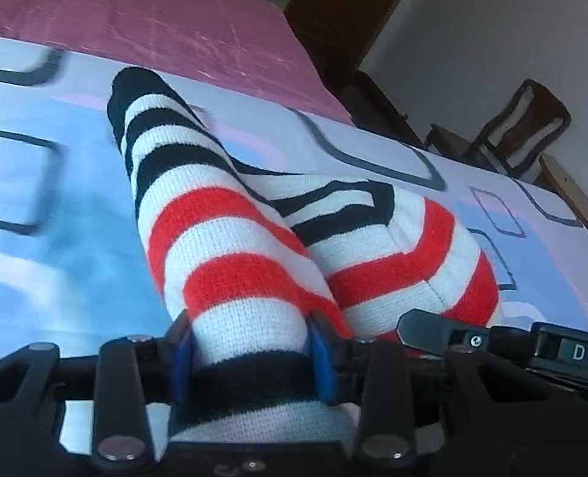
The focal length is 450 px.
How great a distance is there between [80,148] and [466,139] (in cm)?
266.3

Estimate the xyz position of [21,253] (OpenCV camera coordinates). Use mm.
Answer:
(-174, 12, 250)

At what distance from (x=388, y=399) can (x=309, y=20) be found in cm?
335.3

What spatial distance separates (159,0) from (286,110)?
3.527 feet

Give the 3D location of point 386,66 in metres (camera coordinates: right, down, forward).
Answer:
(0.760, -1.360, 3.359)

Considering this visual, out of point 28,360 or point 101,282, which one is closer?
point 28,360

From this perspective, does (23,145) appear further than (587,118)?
No

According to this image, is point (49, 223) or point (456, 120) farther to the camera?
point (456, 120)

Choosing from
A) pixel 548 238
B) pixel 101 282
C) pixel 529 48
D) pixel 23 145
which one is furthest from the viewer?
pixel 529 48

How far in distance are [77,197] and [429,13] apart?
132.04 inches

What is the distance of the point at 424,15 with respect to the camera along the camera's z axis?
3.019m

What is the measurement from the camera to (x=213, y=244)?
0.476 feet

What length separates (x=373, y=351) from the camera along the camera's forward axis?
101 millimetres

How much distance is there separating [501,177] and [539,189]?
0.160 metres

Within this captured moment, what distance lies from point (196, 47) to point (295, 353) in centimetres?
122.3

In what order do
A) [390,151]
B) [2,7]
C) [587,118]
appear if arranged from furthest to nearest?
[587,118] > [2,7] > [390,151]

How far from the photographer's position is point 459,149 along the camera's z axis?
93.11 inches

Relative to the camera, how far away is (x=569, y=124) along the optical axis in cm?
200.8

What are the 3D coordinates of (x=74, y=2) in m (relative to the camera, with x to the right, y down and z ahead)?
(-0.622, -0.678, 1.043)

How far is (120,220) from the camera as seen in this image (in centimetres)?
31.3

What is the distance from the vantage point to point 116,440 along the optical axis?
0.060m

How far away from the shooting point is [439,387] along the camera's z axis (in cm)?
9.3

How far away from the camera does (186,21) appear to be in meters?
1.284
